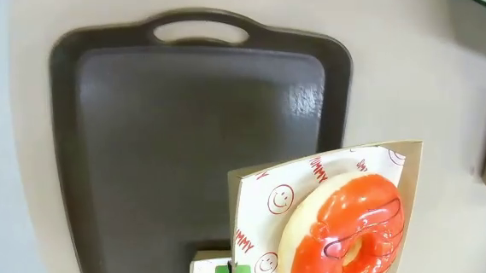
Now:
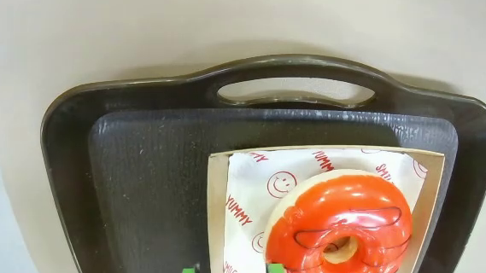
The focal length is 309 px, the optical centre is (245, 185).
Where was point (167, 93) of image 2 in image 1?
[125, 34]
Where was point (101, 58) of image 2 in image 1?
[88, 17]
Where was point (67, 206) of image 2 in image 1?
[54, 108]
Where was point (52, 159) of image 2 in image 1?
[50, 75]
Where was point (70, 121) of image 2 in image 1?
[65, 52]
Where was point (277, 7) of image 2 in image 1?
out of view
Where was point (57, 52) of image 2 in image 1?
[61, 13]
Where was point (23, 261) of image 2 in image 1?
[8, 171]
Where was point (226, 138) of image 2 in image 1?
[159, 66]
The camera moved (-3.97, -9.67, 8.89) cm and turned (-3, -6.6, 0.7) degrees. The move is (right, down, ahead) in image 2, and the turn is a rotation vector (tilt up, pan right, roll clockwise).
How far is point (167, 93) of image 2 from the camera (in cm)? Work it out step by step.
Same point in image 1: (125, 34)
Lens distortion: too large to triangulate
Depth by eye ~ 14.8 cm
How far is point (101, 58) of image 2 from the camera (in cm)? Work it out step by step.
Same point in image 1: (88, 17)
Lens distortion: too large to triangulate
Depth by eye ~ 15.4 cm
